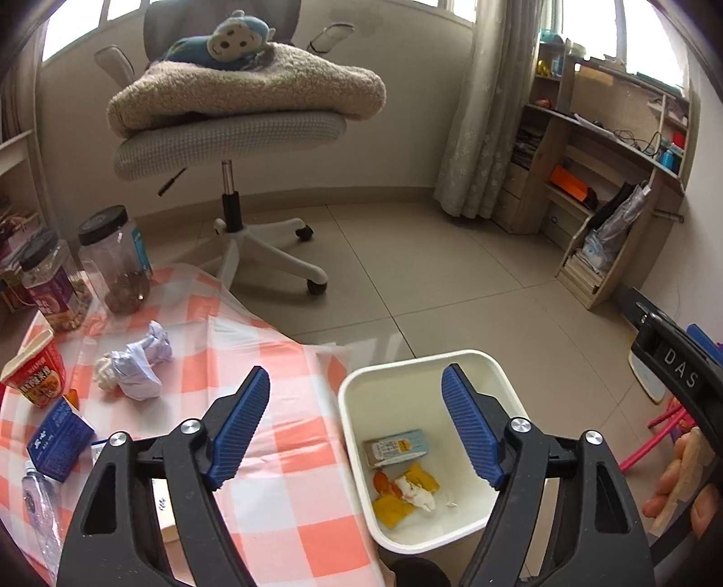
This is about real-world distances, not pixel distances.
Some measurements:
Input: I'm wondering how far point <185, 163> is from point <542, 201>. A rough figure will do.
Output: 160 centimeters
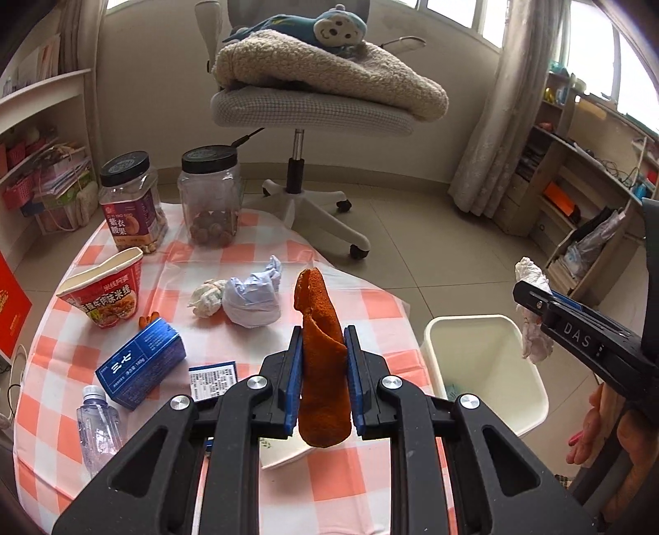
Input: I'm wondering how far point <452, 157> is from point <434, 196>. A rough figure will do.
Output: 27 centimeters
